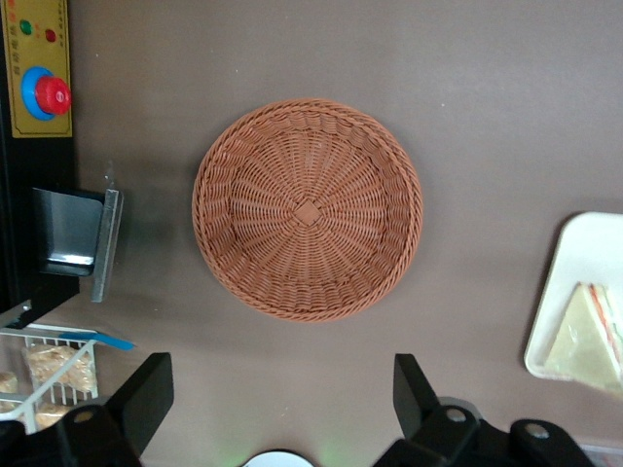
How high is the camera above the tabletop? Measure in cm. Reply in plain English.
The camera is at 51.8 centimetres.
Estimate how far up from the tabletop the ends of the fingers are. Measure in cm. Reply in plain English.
The drop is 38.0 centimetres.
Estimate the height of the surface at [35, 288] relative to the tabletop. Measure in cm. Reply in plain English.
It's 11.0 centimetres up.
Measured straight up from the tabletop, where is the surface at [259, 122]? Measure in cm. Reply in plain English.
It's 4.7 centimetres up.
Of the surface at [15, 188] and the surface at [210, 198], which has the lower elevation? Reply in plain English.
The surface at [210, 198] is lower.
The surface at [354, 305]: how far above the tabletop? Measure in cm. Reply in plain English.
Its height is 5.5 centimetres.
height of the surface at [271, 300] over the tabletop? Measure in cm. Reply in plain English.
Its height is 4.3 centimetres.
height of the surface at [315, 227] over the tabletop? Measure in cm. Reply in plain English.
Its height is 1.6 centimetres.
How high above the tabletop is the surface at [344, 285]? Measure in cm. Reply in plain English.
It's 2.8 centimetres up.
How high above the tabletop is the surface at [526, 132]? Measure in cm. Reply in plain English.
It's 0.0 centimetres up.
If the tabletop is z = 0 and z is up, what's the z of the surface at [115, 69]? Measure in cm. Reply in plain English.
Its height is 0.0 centimetres.
